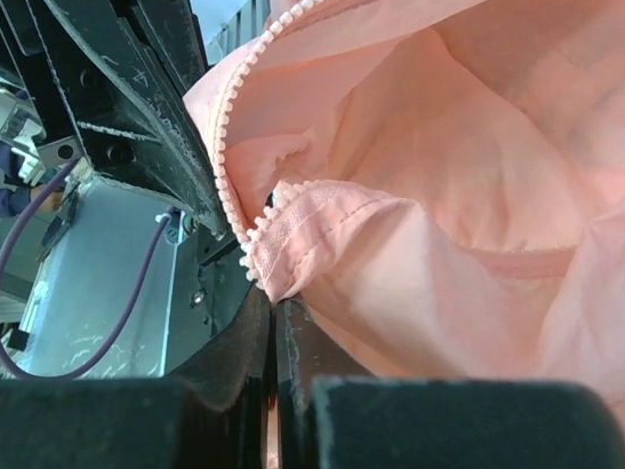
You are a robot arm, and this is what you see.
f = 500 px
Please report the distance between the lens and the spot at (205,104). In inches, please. Roughly 5.6 in.
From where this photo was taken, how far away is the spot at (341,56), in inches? About 5.8 in.
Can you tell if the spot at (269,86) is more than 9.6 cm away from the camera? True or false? true
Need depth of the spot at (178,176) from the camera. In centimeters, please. 16.1 cm from the camera.
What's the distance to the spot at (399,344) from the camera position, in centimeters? 14.0 cm, roughly.
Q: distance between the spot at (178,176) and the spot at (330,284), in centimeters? It comes to 6.4 cm.
